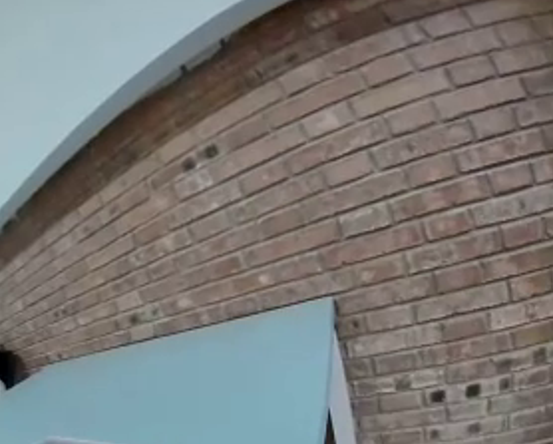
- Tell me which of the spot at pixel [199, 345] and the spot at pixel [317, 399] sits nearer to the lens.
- The spot at pixel [317, 399].
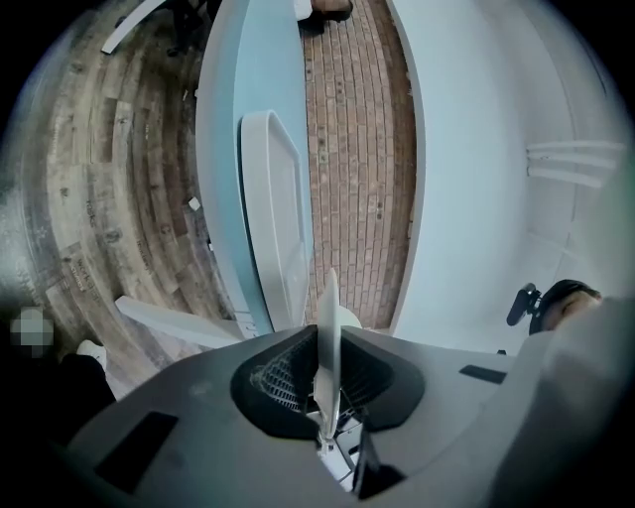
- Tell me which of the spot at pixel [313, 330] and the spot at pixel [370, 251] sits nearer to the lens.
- The spot at pixel [313, 330].
